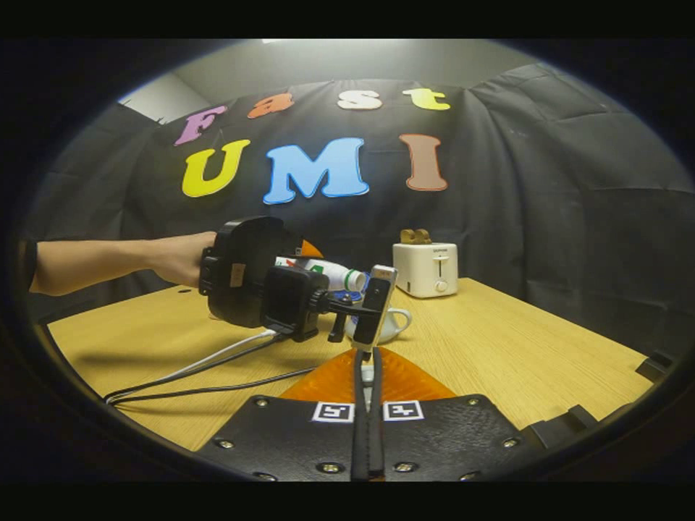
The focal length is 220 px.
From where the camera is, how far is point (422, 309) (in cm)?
46.1

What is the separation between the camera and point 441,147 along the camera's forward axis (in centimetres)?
69.5

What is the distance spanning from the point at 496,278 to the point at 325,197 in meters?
0.705

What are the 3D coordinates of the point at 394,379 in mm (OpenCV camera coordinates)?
(23, 67, 92)

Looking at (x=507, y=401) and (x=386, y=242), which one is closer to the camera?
(x=507, y=401)

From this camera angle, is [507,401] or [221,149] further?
[221,149]

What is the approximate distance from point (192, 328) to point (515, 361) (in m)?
0.578

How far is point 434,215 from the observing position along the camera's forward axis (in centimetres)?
73.4

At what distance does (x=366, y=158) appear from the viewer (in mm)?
706

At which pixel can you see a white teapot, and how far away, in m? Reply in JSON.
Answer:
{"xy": [394, 323], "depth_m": 0.336}

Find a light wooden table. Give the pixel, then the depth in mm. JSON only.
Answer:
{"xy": [503, 347], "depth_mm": 230}

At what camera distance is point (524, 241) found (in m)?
0.584

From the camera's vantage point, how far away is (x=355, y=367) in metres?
0.109

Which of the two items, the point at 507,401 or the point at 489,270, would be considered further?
the point at 489,270

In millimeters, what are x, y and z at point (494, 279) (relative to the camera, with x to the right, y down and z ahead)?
(551, 69, 681)

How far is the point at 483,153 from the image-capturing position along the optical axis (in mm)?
645

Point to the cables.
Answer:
(190,370)

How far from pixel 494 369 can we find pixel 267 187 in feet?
2.738

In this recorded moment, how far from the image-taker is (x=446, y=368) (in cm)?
21.7

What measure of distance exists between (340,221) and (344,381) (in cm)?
67.7

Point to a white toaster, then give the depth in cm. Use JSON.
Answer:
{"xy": [426, 269], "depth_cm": 53.2}
